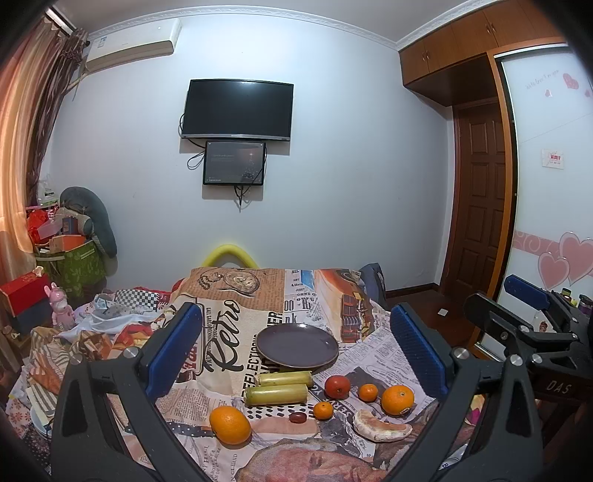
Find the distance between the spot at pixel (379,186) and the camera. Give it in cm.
Its depth is about 174.3 cm.
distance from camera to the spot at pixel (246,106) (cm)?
It's about 128.6 cm away.
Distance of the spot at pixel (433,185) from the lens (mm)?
Close to 1905 mm.
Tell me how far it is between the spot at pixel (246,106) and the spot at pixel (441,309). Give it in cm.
My estimate is 232.7 cm.
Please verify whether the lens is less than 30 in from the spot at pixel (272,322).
yep
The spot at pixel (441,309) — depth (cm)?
Approximately 175.6 cm.
